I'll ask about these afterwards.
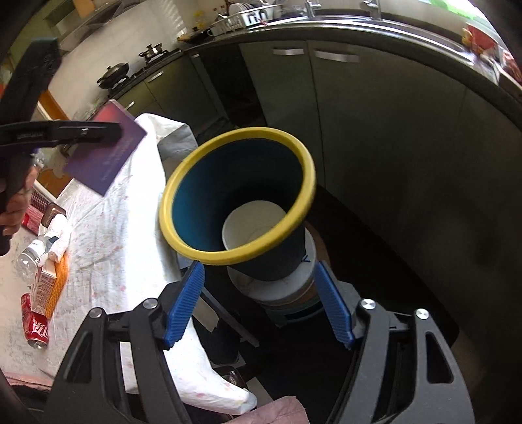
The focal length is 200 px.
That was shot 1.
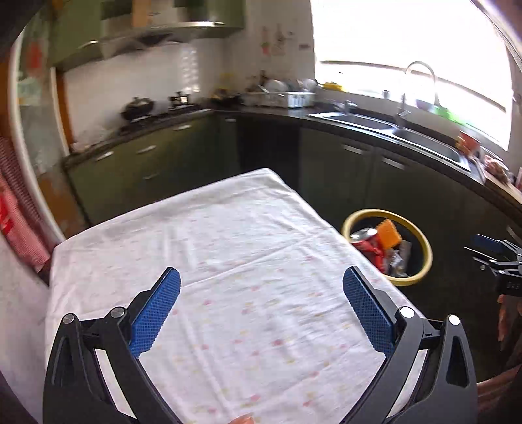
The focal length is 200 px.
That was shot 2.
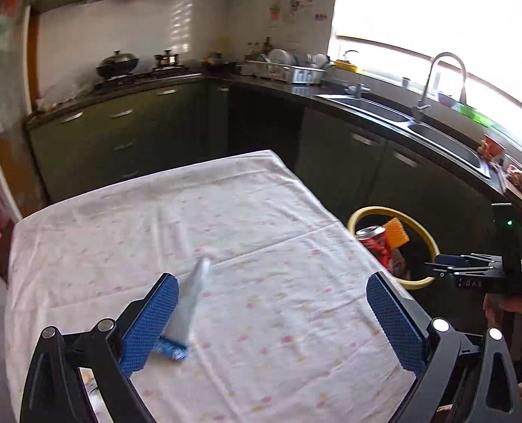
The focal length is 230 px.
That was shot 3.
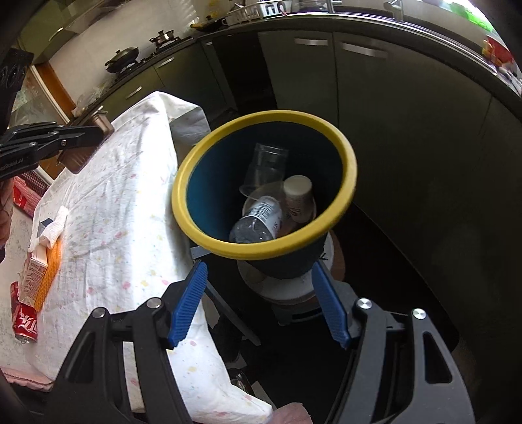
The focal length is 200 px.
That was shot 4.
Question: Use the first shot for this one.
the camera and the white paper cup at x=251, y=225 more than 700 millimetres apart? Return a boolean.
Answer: false

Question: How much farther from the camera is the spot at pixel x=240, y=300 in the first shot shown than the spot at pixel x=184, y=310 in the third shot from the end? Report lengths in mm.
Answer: 582 millimetres

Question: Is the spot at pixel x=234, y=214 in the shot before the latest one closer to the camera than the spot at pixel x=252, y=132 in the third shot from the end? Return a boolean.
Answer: true

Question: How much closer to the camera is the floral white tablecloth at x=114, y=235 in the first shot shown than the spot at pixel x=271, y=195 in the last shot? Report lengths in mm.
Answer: 103 millimetres

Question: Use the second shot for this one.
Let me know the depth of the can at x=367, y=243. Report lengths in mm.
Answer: about 341 millimetres

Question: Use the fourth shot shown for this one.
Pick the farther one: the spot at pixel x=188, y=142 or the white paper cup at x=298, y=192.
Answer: the spot at pixel x=188, y=142

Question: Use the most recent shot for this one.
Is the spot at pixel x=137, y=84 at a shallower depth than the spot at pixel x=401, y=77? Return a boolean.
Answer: false

